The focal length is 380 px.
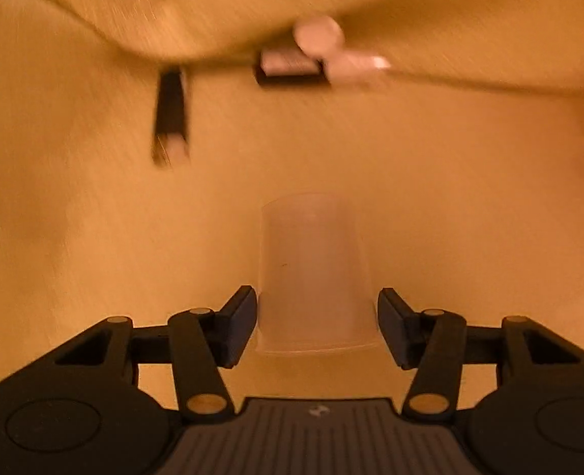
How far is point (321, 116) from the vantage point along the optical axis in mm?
205

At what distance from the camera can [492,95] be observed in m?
0.20

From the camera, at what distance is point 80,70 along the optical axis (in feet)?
0.57

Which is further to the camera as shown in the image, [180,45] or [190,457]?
[180,45]

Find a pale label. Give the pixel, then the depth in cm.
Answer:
(288,66), 20.4 cm

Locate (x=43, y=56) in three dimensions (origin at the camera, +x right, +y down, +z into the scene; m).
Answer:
(-0.127, -0.087, 0.145)

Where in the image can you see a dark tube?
(171, 117)

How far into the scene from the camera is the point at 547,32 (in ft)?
0.54

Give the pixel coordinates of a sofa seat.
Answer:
(430, 165)

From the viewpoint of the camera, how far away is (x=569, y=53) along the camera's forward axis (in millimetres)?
173

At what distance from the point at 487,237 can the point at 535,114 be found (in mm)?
98

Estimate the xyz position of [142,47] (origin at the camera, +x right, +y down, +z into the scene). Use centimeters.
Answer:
(-8.9, -10.8, 18.9)

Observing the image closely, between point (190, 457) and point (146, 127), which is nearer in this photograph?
point (190, 457)

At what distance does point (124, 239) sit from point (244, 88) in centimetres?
11.1

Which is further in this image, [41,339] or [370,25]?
[370,25]

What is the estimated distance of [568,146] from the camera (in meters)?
0.18

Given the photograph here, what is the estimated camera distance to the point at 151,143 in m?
0.20

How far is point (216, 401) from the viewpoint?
0.07 metres

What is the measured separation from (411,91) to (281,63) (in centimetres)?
7.9

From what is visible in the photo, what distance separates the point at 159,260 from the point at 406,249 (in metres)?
0.12
